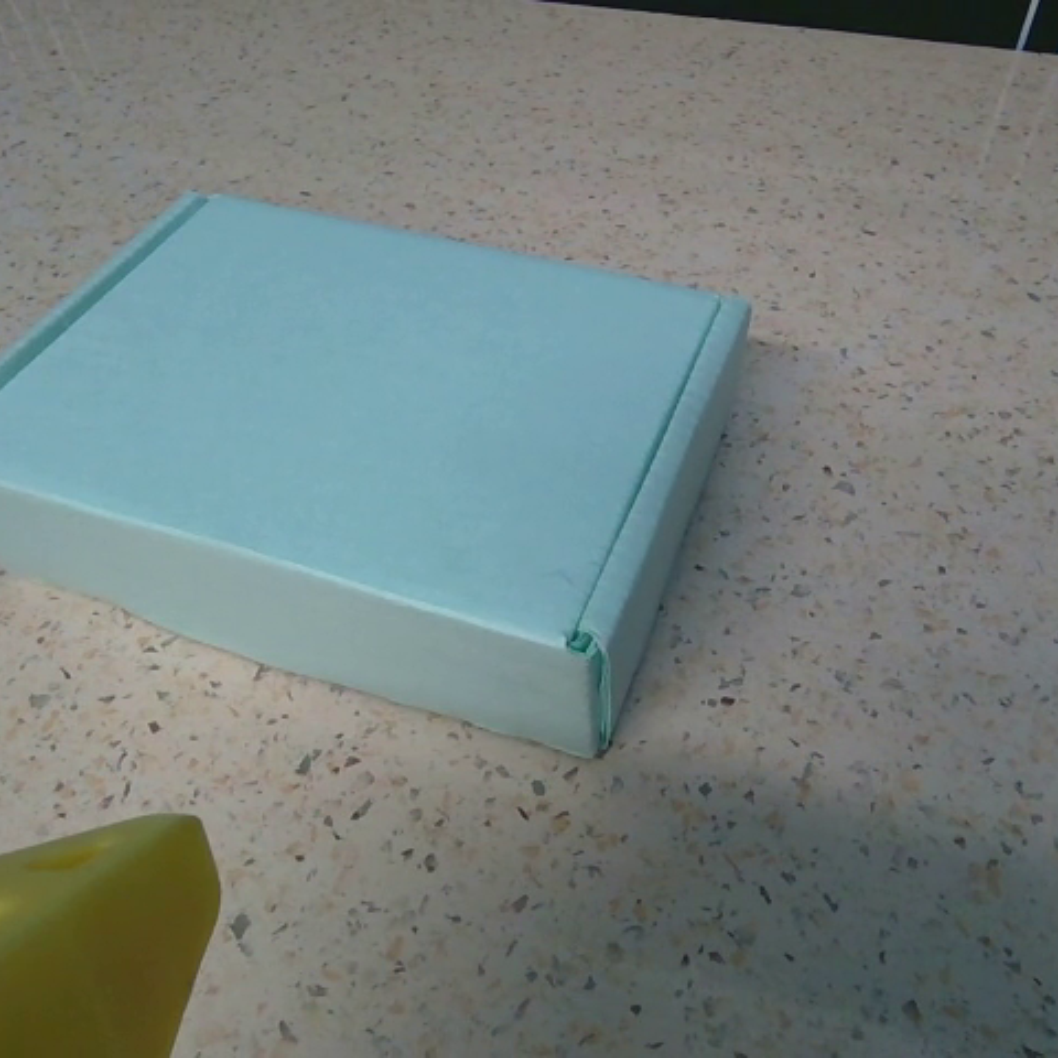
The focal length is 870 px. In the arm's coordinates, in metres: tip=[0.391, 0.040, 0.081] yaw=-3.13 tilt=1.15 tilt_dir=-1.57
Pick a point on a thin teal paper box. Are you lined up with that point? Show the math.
Thin teal paper box: pixel (395, 463)
Going straight down, the gripper lands at: (631, 1004)
Gap right in the image ≈ -0.047 m
Gap up in the image ≈ 0.087 m
Image right, in the arm's axes = (cos(yaw), sin(yaw)) = (cos(-3.13), sin(-3.13)) = (-1.000, -0.012)
Image up, in the arm's axes = (-sin(yaw), cos(yaw)) = (0.012, -1.000)
Move = gap right × image right + gap up × image up = -0.047 × (-1.000, -0.012) + 0.087 × (0.012, -1.000) = (0.048, -0.086) m
New position = tip + move = (0.391, 0.040) + (0.048, -0.086) = (0.439, -0.046) m
Distance to move = √(0.048² + (-0.086)²) = 0.098 m
Lined up (within 0.02 m)? 0.098 ≥ 0.02, so no
